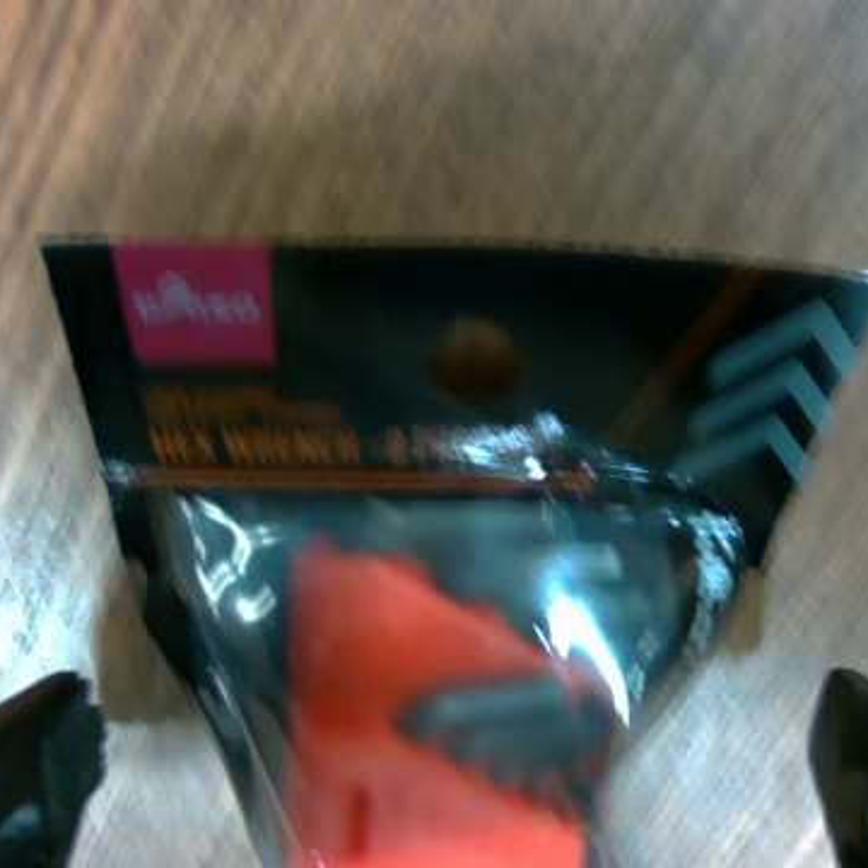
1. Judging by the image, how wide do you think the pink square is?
0.5 inches
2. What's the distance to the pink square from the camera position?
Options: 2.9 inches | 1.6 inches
2.9 inches
